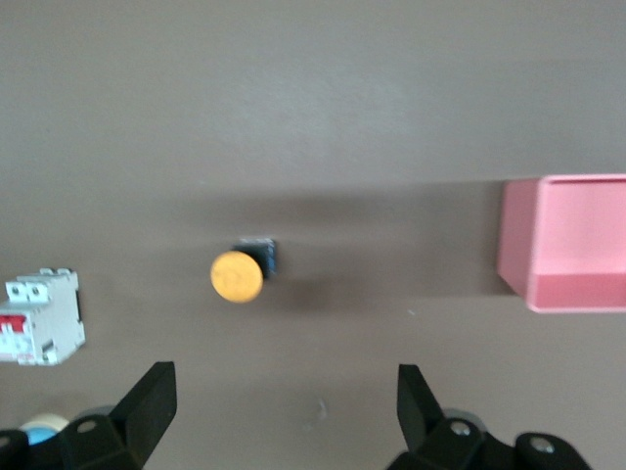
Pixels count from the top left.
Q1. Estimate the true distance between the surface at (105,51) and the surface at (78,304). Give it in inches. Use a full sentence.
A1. The segment joining the surface at (105,51) and the surface at (78,304) has a length of 9.4 inches.

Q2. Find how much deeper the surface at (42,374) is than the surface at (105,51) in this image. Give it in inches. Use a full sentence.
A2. The camera's distance to the surface at (42,374) is greater than its distance to the surface at (105,51) by 2.5 inches.

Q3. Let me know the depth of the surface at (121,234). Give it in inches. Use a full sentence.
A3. The surface at (121,234) sits 14.2 inches from the camera.

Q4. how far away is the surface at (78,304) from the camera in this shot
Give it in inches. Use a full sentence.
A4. From where the picture was taken, the surface at (78,304) is about 14.7 inches away.

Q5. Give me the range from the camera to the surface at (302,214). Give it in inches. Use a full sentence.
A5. In this image, the depth of the surface at (302,214) is roughly 14.0 inches.

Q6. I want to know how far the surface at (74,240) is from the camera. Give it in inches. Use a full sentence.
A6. The surface at (74,240) lies at roughly 14.2 inches from the camera.

